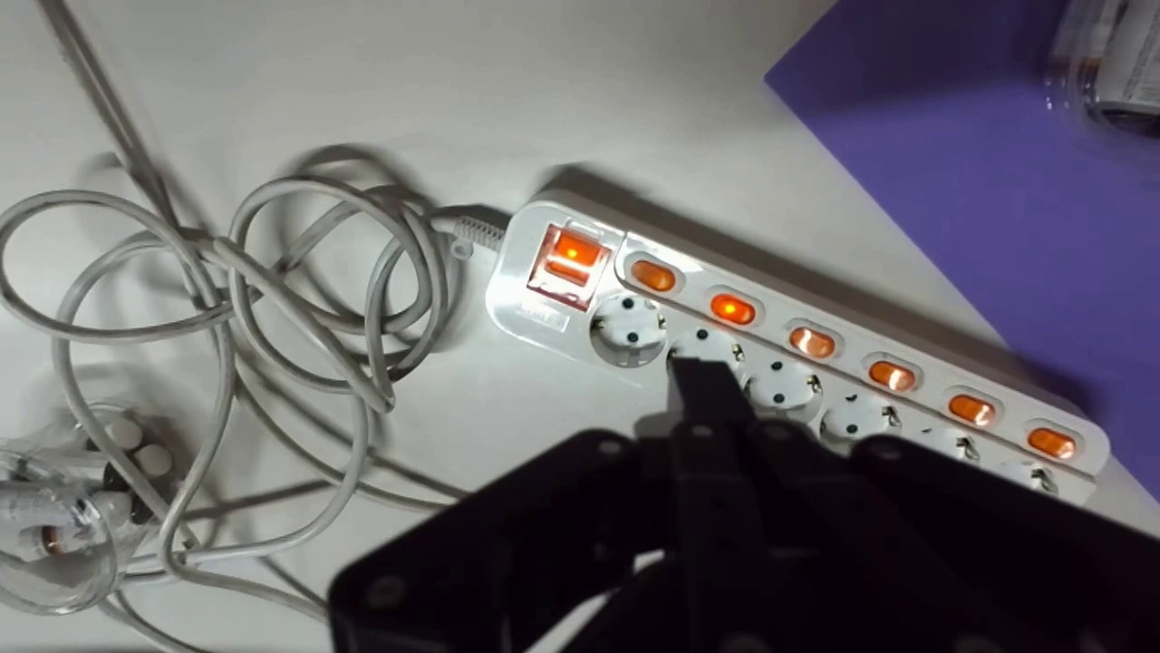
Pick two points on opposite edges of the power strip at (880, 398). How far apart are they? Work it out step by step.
Actual size ≈ 31.1 cm
Edges: (502, 249), (1093, 483)
Size in the image = √((1093 − 502)² + (483 − 249)²) = 636 px
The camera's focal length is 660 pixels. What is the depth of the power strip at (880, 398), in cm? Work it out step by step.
Distance from the camera = focal length × actual size ÷ size in the image = 660 × 31.1 ÷ 636 = 32.3 cm
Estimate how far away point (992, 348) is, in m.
0.349
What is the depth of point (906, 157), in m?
0.323
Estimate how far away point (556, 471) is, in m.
0.113
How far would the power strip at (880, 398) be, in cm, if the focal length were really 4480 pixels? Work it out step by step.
Distance from the camera = focal length × actual size ÷ size in the image = 4480 × 31.1 ÷ 636 = 219.1 cm
